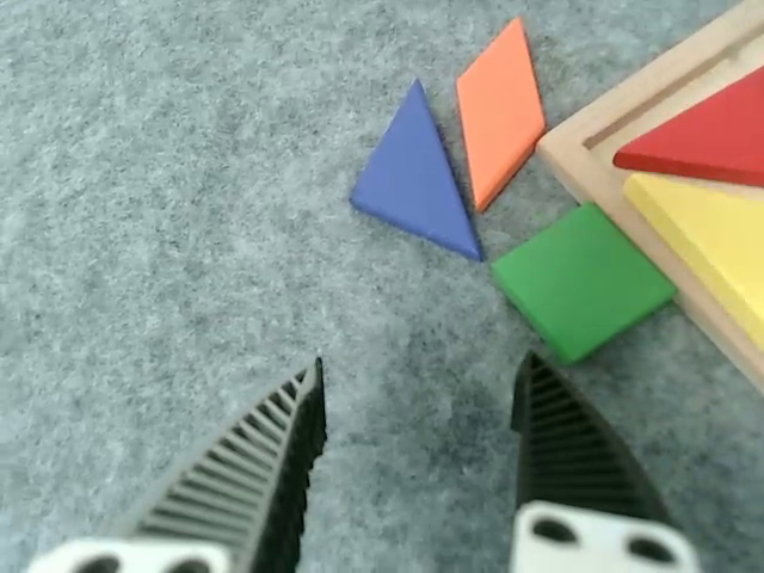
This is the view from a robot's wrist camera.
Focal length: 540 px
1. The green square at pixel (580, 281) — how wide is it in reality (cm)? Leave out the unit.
3.6
